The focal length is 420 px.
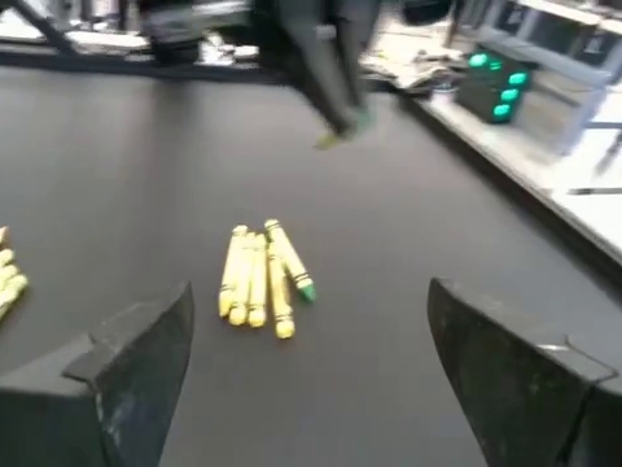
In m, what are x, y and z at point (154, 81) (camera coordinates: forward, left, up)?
(0.577, 0.222, 0.217)

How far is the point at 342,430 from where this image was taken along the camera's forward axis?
0.233 meters

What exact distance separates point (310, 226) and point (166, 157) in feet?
0.558

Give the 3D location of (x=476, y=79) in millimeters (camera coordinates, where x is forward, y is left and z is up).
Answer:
(3314, -1254, 1176)

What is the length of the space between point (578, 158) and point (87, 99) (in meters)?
3.318

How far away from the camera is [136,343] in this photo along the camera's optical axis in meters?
0.068

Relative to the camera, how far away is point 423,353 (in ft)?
0.950

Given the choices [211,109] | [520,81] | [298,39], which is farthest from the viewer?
[520,81]

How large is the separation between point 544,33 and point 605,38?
487 mm

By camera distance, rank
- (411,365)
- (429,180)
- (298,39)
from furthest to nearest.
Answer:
(429,180) → (411,365) → (298,39)

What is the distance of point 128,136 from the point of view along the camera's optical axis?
44.0 centimetres

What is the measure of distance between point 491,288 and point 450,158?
241 mm

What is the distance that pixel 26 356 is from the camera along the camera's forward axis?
223mm

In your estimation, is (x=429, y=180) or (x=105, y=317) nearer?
(x=105, y=317)

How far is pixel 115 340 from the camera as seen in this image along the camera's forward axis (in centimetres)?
6.8

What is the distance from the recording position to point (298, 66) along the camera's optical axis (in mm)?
193

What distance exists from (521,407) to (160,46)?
222mm

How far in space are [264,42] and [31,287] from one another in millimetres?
214

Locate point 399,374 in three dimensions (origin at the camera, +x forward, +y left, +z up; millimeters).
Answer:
(272, -55, -89)

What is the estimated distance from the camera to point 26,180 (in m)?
0.346

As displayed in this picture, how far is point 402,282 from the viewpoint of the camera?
34.4 cm

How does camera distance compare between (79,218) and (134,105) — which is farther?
(134,105)

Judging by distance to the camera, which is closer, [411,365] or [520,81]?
[411,365]
